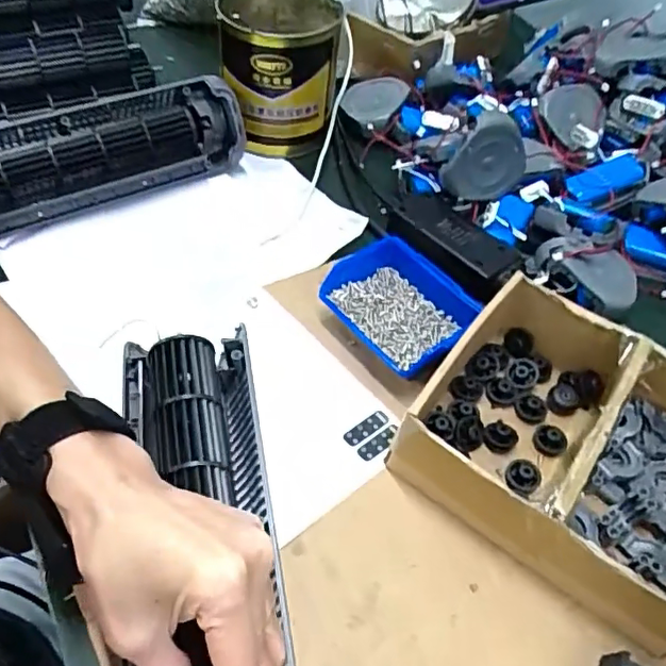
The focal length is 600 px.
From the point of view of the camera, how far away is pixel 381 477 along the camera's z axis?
1.347 feet

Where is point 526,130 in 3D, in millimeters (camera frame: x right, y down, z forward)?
(202, -211, 657)

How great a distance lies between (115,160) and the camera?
1.768 feet

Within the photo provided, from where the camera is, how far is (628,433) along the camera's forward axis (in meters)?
0.438

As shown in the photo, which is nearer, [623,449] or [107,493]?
[107,493]

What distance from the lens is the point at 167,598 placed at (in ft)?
0.780

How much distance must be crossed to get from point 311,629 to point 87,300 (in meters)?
0.394

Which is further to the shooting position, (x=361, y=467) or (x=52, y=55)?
(x=52, y=55)

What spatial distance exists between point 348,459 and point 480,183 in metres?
0.303

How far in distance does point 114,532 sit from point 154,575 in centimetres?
2.7

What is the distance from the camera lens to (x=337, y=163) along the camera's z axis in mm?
615

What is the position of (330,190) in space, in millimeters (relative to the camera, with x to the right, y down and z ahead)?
(-3, -136, 591)

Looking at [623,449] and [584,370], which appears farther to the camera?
[584,370]

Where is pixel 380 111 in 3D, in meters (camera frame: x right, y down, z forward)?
(0.047, -0.224, 0.629)

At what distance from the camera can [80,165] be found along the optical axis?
52.6 centimetres

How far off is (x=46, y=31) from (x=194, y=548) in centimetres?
55.3

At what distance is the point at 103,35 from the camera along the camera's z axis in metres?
0.598

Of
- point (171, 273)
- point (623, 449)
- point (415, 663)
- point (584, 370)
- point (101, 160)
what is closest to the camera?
point (415, 663)

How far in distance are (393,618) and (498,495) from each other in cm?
9.8

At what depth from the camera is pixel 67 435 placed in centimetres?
26.6

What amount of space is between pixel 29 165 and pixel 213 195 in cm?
16.2

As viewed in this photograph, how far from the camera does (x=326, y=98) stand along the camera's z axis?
23.35 inches

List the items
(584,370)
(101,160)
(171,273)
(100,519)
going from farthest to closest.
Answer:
1. (171,273)
2. (101,160)
3. (584,370)
4. (100,519)
